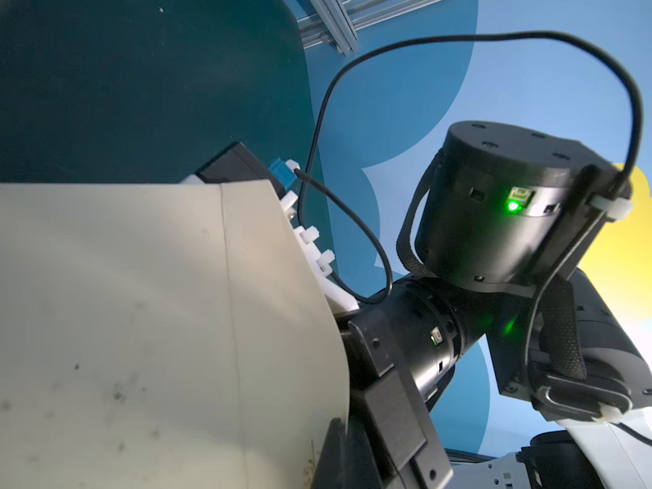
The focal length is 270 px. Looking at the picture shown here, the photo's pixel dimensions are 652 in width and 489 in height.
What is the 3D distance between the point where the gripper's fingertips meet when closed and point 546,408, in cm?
12.0

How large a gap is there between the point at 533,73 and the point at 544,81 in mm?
23

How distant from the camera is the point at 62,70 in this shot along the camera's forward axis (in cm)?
18.6

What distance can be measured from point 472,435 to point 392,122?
0.754 metres

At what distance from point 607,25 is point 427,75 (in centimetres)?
28.1

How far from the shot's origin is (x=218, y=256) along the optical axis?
0.309 ft

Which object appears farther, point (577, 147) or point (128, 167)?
point (128, 167)

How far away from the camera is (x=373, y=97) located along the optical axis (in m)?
0.562

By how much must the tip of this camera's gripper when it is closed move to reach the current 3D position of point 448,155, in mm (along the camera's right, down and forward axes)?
(49, -94, 32)

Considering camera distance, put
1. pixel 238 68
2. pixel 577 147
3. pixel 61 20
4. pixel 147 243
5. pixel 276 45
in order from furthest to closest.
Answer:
pixel 276 45, pixel 238 68, pixel 61 20, pixel 577 147, pixel 147 243

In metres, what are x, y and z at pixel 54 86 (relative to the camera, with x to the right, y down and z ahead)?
(-0.160, -0.088, 0.182)

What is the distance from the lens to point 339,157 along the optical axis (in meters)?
0.601

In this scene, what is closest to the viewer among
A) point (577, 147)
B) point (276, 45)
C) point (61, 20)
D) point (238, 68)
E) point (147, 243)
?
point (147, 243)

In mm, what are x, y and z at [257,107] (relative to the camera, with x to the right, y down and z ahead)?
(-88, -168, 381)

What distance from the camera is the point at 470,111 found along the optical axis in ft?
1.693

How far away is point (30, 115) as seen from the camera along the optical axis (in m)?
0.170

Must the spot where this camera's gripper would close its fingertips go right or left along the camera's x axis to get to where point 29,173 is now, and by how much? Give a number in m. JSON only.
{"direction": "left", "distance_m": 0.169}

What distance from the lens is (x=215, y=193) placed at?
0.100m

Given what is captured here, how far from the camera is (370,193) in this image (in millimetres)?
599

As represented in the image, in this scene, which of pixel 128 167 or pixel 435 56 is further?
pixel 435 56

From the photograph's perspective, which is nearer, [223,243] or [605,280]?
[223,243]

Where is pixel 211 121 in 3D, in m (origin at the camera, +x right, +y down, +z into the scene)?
(-0.116, -0.117, 0.299)

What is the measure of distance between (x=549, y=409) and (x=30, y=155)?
1.017 feet

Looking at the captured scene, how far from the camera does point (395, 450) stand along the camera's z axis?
0.084 meters

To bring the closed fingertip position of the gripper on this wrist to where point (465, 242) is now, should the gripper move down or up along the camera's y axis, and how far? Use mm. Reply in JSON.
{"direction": "up", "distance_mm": 57}

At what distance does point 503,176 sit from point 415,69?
0.522 m

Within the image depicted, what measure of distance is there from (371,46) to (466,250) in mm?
554
